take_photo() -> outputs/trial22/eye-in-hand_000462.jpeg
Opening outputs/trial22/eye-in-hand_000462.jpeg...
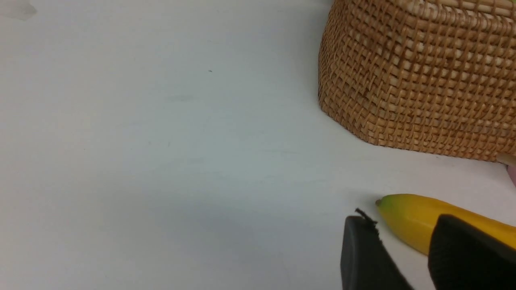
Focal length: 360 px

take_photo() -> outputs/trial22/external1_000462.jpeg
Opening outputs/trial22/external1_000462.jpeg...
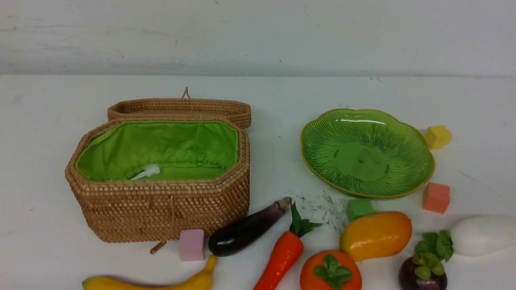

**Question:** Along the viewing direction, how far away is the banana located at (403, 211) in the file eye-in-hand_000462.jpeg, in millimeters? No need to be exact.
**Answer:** ~227 mm

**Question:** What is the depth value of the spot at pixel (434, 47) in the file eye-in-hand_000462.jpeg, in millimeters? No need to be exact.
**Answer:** ~247 mm

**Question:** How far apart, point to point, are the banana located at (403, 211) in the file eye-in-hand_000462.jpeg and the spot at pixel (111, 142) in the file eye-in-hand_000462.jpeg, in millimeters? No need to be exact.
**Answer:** ~206 mm

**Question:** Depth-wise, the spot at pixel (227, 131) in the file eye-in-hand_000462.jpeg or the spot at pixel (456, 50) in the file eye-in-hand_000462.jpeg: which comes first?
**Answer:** the spot at pixel (456, 50) in the file eye-in-hand_000462.jpeg

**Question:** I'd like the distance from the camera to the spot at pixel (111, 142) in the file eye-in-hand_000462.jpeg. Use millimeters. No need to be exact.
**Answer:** ~266 mm

